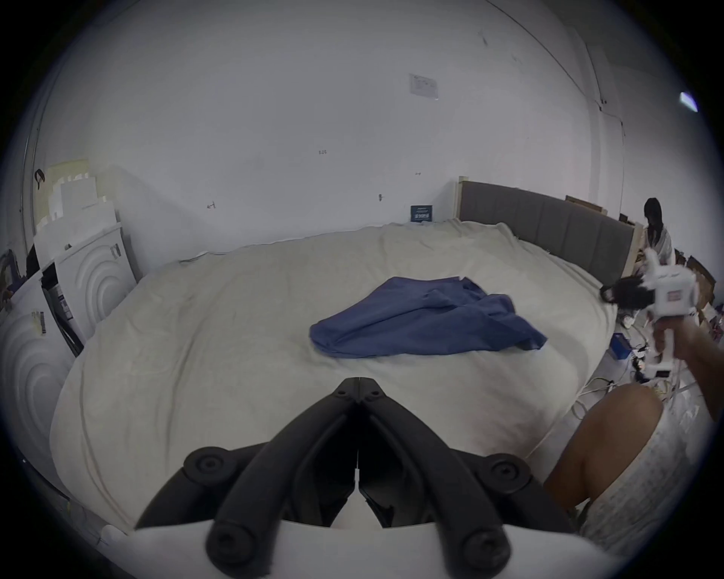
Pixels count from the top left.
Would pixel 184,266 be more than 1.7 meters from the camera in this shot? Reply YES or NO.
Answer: NO
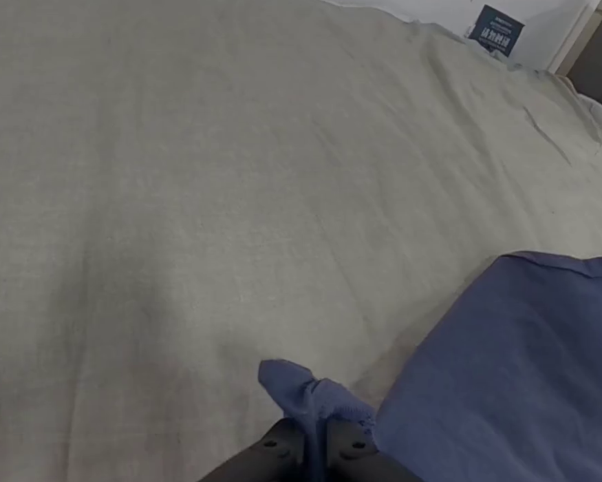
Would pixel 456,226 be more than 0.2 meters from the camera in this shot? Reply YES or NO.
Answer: YES
